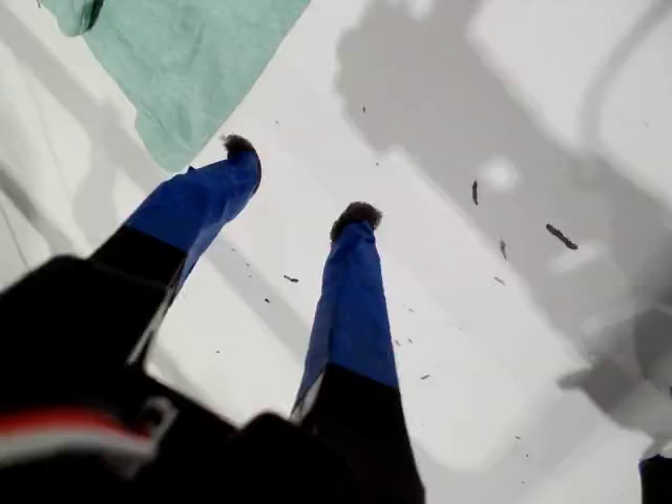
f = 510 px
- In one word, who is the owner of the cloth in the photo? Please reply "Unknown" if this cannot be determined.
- Unknown
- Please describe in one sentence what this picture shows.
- The picture shows a black gripper with two blue-covered fingers above a white surface scattered with small dark fragments, with a mint green cloth near the top left and shadows across the scene.
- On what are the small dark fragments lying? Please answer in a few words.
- On the white surface.
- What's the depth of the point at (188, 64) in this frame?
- About 10.7 inches.
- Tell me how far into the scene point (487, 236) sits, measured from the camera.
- Point (487, 236) sits about 8.9 inches away.
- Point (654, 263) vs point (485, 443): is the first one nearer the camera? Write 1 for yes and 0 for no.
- 1
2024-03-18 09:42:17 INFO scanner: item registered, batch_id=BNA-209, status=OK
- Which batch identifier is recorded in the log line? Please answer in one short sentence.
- The recorded batch identifier is BNA-209.
